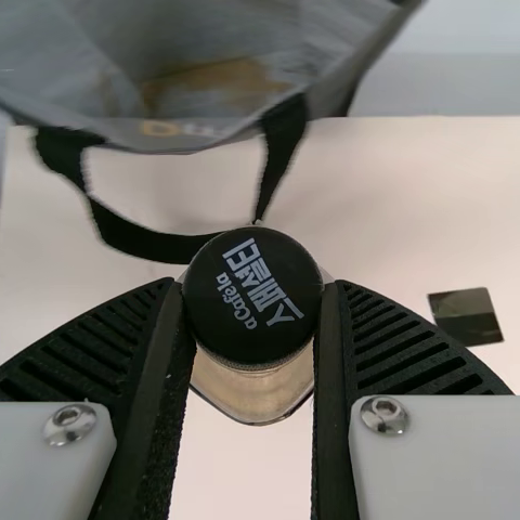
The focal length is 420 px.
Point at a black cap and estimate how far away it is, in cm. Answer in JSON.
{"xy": [252, 289], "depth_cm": 11.7}
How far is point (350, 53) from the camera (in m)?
0.205
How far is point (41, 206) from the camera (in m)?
0.358
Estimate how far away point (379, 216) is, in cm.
40.5
